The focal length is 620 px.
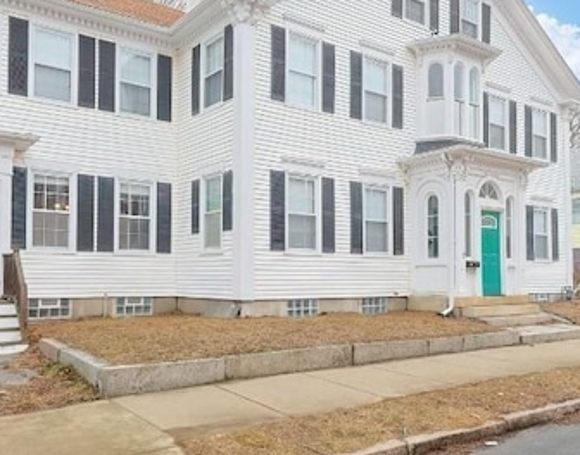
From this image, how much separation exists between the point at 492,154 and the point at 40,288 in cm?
1057

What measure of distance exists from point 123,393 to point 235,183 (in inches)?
257

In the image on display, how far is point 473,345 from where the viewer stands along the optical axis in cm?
1114

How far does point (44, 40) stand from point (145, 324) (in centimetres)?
663

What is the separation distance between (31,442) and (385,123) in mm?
11799

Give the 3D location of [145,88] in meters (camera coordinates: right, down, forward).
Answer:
(-3.35, -3.30, 15.45)

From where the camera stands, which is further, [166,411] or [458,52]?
[458,52]

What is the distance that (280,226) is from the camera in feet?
44.9

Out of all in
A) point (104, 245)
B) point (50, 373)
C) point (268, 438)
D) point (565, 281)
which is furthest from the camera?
point (565, 281)

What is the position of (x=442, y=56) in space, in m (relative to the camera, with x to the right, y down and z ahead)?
(4.02, -4.48, 15.84)

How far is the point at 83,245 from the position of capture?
1413cm

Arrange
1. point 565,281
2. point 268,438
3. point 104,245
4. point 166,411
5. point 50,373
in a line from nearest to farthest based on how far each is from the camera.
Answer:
1. point 268,438
2. point 166,411
3. point 50,373
4. point 104,245
5. point 565,281

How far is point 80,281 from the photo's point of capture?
1406 centimetres

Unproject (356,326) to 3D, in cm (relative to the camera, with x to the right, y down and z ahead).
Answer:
(131, 192, 1177)

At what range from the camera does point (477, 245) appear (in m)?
14.6

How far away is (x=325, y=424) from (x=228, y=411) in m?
1.23

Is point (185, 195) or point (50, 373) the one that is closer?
point (50, 373)

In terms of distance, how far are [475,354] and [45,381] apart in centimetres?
673

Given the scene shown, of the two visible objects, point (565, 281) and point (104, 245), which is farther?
point (565, 281)

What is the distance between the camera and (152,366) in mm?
7861

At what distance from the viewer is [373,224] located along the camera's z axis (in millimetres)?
15230

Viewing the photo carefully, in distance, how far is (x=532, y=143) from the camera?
18.4 metres

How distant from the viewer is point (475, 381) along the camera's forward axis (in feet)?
26.0
